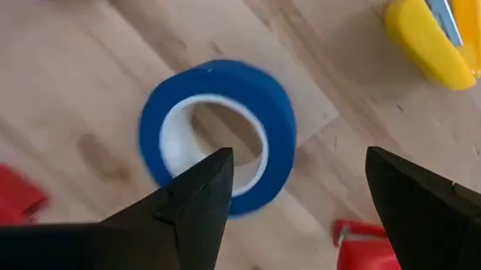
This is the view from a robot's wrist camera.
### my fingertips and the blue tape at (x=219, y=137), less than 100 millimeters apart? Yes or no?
yes

